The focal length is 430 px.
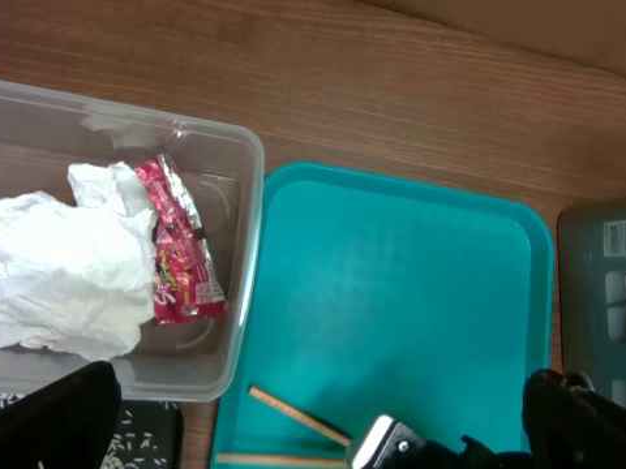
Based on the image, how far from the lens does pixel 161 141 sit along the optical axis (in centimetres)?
32.5

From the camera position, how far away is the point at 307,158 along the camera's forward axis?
407mm

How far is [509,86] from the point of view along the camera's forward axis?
18.15 inches

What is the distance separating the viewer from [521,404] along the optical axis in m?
0.41

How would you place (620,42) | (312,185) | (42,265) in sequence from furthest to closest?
1. (620,42)
2. (312,185)
3. (42,265)

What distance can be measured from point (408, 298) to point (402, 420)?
11.1cm

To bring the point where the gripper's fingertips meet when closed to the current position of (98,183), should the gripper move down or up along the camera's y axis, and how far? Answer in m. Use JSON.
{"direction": "up", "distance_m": 0.076}

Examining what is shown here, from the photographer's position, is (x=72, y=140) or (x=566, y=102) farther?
(x=566, y=102)

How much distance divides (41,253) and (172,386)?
0.16m

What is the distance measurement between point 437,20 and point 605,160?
24.9 centimetres

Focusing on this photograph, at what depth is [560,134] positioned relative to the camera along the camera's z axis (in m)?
0.47

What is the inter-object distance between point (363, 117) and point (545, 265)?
0.778 ft

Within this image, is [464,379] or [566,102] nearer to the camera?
[464,379]

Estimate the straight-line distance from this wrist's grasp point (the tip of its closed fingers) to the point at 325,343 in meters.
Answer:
0.29

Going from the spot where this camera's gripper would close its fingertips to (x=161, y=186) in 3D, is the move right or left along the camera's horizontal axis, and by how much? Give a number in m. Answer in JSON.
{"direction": "left", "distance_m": 0.122}

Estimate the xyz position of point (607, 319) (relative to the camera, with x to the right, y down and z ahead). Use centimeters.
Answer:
(27.2, 7.9, 38.2)

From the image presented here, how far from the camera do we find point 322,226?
39.7cm

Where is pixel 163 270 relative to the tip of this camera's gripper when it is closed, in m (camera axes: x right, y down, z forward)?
(-0.124, -0.005, 0.254)

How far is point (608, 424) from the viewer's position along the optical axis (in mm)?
68

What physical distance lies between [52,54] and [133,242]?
0.20 metres

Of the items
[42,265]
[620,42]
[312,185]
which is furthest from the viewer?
[620,42]

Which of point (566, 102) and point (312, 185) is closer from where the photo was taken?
point (312, 185)

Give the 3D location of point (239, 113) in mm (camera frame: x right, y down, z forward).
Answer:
(-69, -114, 401)

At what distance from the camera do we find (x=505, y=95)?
45.9cm

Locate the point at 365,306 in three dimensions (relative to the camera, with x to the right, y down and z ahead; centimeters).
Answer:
(4.9, 6.7, 39.4)

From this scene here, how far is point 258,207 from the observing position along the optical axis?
0.959ft

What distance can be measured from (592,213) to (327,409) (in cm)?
31.9
